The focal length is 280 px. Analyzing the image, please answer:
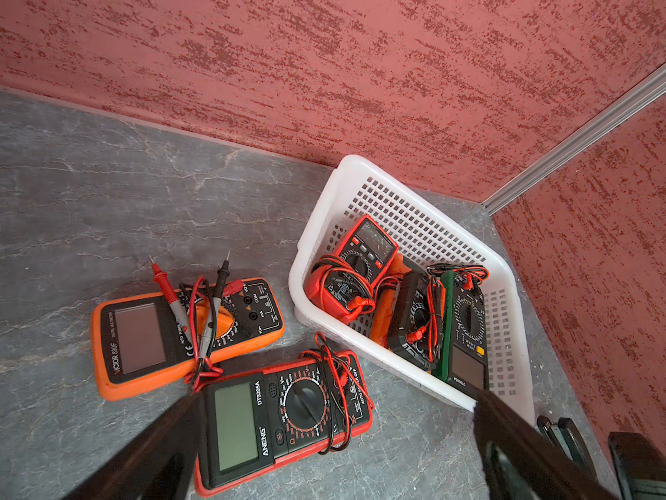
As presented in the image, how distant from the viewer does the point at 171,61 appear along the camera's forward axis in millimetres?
371

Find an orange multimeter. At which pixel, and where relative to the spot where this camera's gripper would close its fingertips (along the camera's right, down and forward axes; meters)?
(178,336), offset (-0.146, 0.026, 0.170)

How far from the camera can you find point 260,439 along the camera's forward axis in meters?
0.27

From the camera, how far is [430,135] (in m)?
0.57

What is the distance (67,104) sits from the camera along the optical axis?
0.37 meters

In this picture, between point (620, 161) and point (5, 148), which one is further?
point (620, 161)

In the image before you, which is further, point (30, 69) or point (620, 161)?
point (620, 161)

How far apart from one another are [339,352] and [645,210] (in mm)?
685

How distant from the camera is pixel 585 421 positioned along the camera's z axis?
559 mm

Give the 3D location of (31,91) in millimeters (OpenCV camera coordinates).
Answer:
(-389, -191, 365)

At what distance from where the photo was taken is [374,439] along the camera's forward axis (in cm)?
35.2

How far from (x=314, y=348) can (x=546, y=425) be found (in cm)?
46.4

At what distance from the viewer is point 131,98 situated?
0.40 meters

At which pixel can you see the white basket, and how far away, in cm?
[299, 268], 28.9 cm

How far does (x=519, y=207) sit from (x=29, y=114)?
978 millimetres

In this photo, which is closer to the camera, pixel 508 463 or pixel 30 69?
pixel 508 463

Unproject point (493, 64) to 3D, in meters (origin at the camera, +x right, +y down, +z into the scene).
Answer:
(0.265, -0.285, 0.456)

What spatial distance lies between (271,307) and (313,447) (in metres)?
0.14

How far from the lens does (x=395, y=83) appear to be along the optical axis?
1.492 ft

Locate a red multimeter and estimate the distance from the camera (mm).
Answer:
(286, 416), 288 mm
